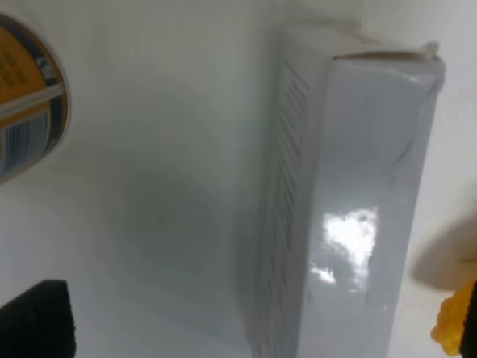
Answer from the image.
Q1. Determine whether the small white cardboard box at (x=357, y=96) is within 10 cm of the end-effector fingertips. Yes or no?
A1. yes

